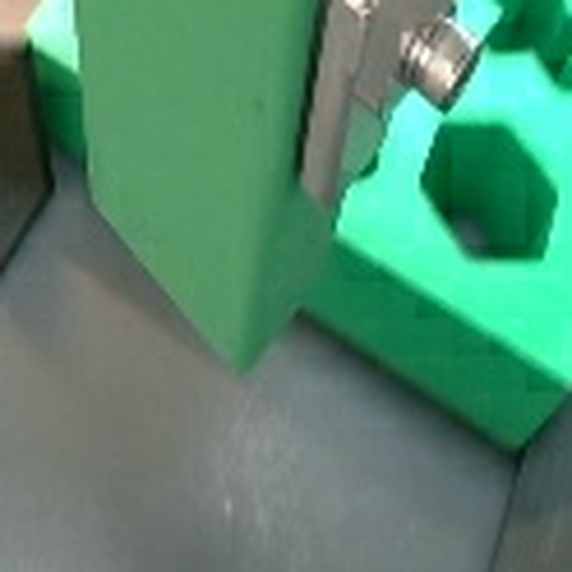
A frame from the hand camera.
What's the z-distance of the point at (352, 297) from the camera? That's 11.2 inches.
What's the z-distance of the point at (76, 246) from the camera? I'd estimate 11.9 inches.
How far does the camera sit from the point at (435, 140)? Around 11.6 inches.
